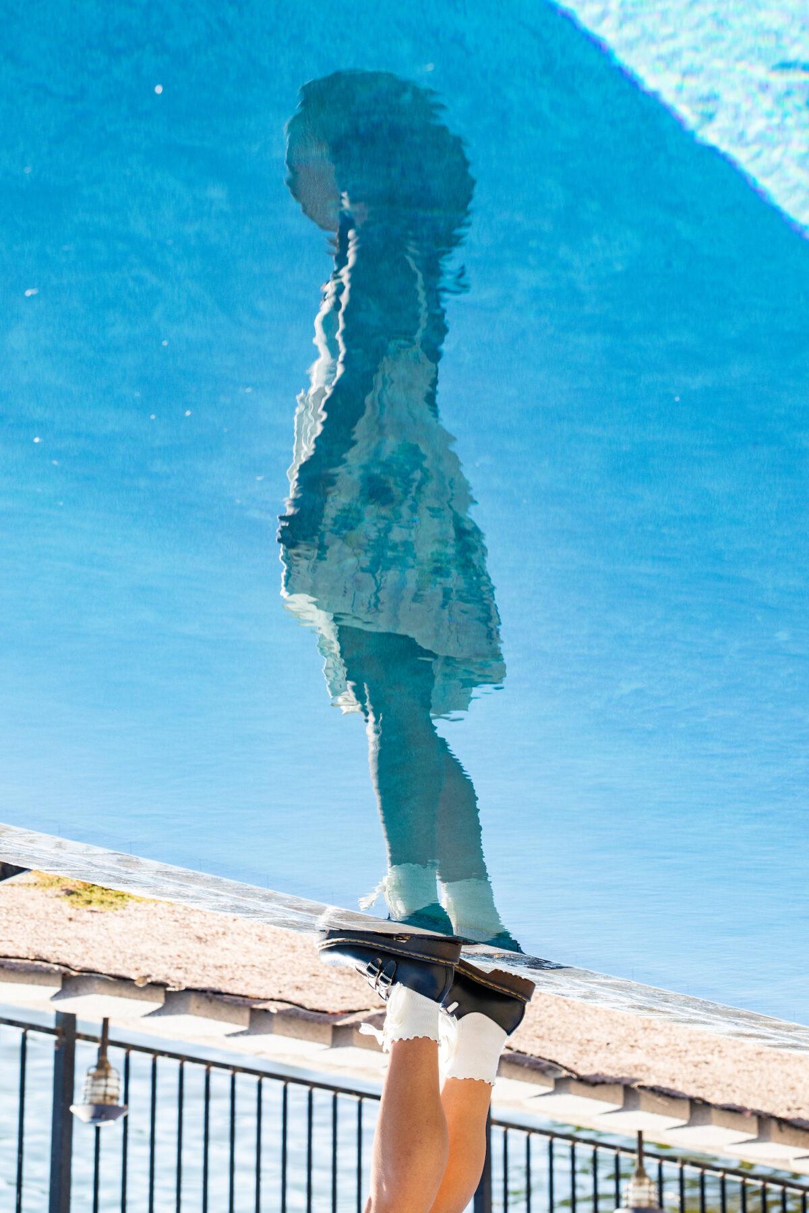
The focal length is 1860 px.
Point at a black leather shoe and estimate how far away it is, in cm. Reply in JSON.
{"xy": [394, 959], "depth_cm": 308.7}
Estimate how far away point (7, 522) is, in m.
2.20
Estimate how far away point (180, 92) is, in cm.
193.0
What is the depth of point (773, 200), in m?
1.93
